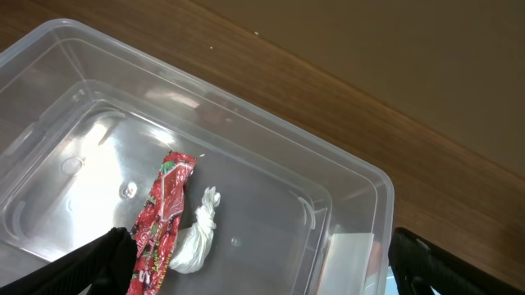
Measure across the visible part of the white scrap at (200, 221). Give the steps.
Actual size ~ 8.1 cm
Endpoints: (184, 273), (212, 186)
Size in the image = sqrt((212 - 184)**2 + (273 - 186)**2) = 91 px
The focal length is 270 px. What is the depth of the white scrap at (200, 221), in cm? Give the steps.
Depth = focal length * actual size / size in the image = 270 * 8.1 / 91 = 24.0 cm
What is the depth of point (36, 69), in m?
0.225
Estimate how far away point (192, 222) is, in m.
0.267
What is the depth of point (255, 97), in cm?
35.6
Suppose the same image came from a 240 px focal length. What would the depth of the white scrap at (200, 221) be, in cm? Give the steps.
Depth = focal length * actual size / size in the image = 240 * 8.1 / 91 = 21.4 cm
